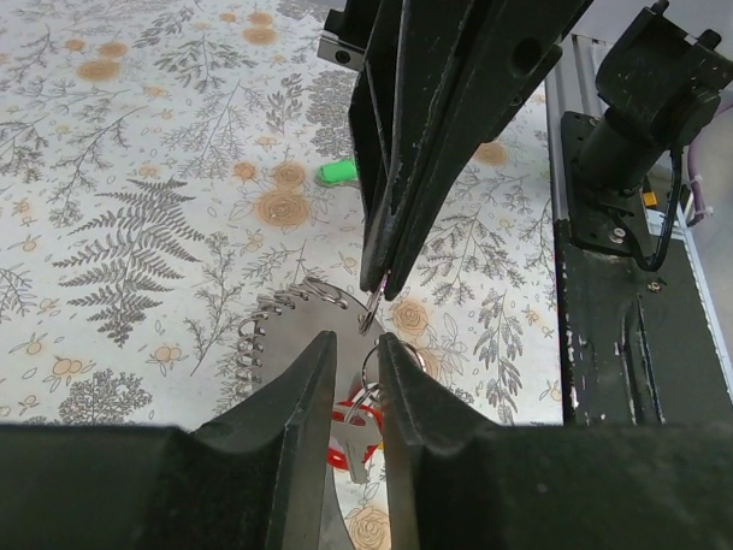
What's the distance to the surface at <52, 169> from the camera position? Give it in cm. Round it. It's about 38 cm away.
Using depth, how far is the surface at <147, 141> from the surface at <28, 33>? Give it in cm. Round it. Close to 22 cm.
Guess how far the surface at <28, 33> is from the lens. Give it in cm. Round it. Close to 49 cm.
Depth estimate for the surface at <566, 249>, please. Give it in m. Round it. It's 0.40 m away.
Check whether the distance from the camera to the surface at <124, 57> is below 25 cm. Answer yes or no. no
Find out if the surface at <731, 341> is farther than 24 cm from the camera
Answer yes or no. yes
